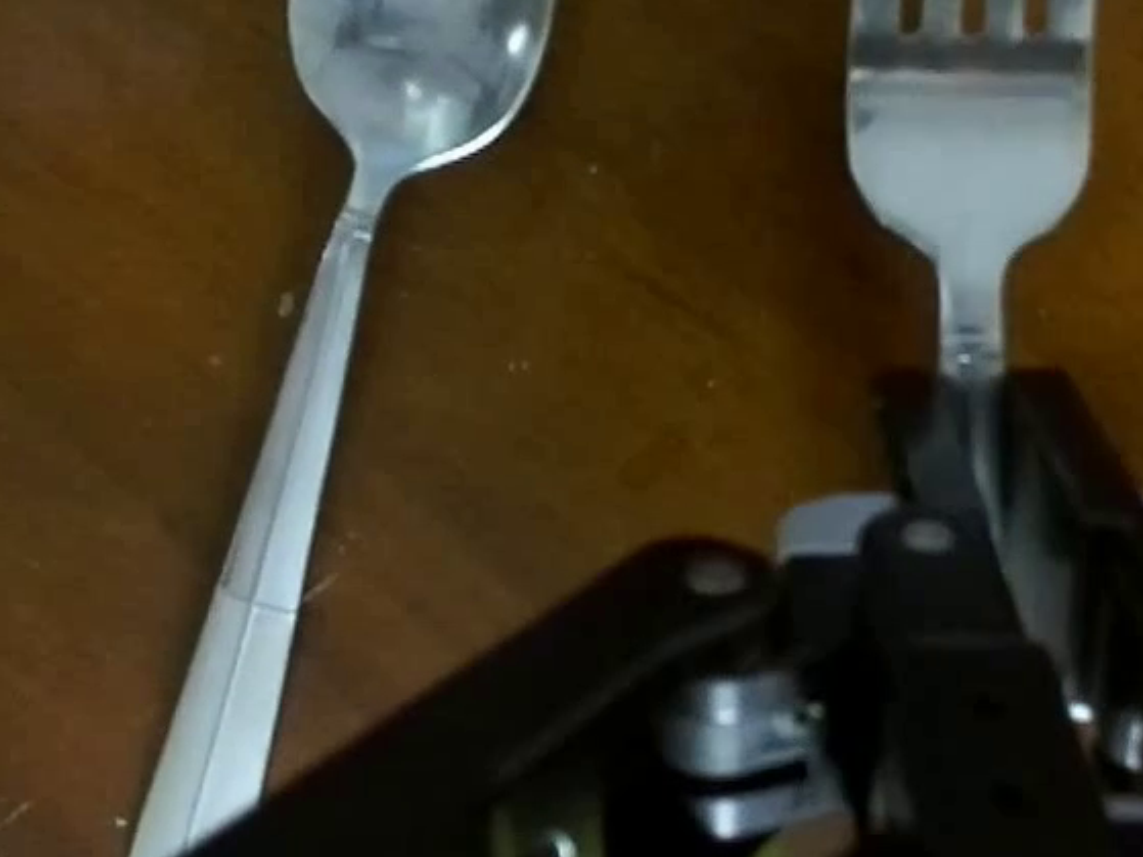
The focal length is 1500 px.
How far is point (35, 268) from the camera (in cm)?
20.2
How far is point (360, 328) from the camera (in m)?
0.202
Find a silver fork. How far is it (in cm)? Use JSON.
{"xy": [972, 97], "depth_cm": 17.2}
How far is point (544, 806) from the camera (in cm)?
9.7
